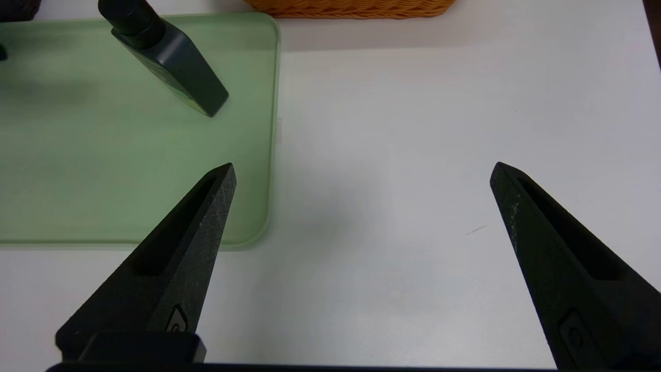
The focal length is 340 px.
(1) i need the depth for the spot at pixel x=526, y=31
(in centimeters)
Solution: Close to 37.0cm.
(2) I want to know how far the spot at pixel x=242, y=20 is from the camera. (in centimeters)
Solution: I'd estimate 39.0cm.
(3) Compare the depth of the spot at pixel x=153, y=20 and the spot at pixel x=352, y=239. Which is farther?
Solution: The spot at pixel x=352, y=239 is further.
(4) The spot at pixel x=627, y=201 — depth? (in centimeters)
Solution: 31.5cm, roughly.
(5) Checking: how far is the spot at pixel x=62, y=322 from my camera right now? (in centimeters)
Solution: Around 32.0cm.
